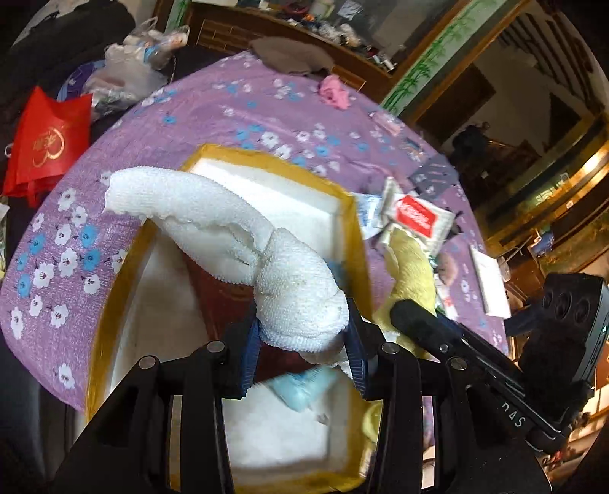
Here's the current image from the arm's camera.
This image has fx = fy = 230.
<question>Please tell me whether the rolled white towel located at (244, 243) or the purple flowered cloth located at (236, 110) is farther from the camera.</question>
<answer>the purple flowered cloth</answer>
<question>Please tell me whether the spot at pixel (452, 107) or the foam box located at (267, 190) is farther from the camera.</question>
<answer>the spot at pixel (452, 107)</answer>
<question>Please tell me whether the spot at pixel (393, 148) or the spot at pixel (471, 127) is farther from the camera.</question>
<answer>the spot at pixel (471, 127)</answer>
